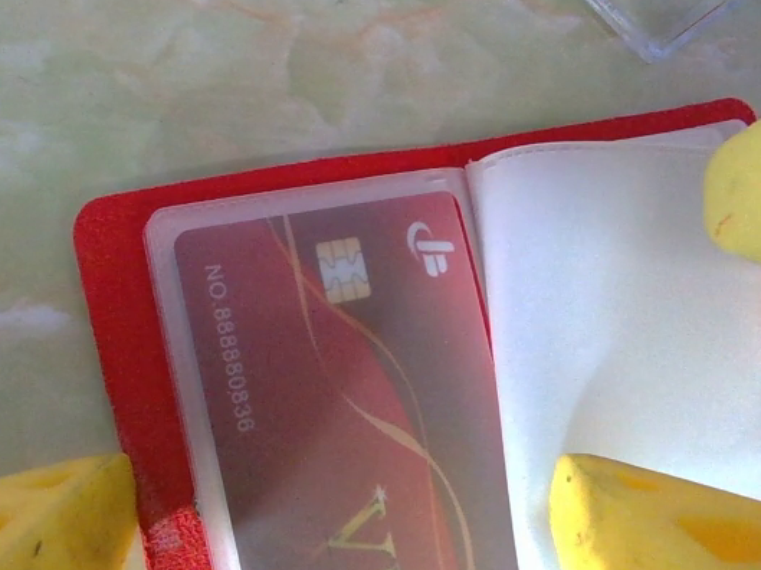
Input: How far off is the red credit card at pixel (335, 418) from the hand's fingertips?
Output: 5 mm
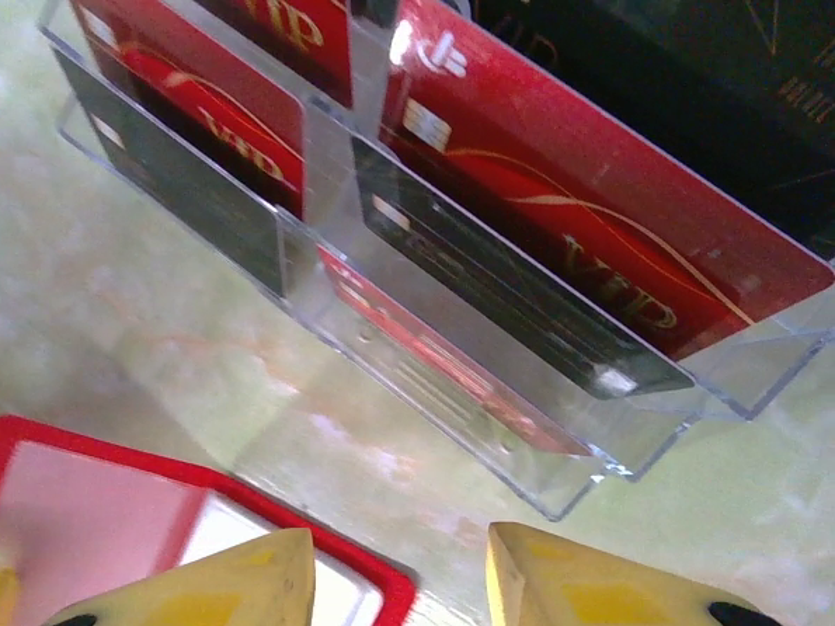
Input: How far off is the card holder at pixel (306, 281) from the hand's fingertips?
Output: 121 mm
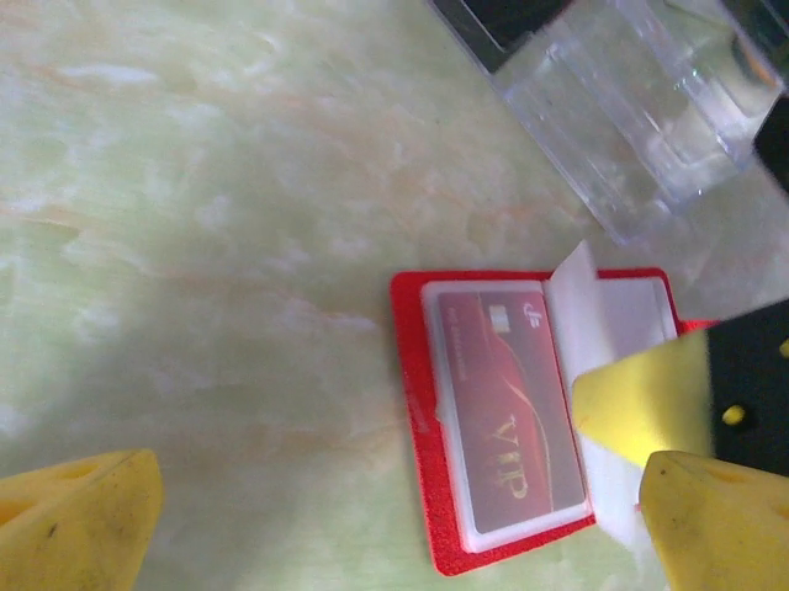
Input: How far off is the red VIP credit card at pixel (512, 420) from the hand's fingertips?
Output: 99 mm
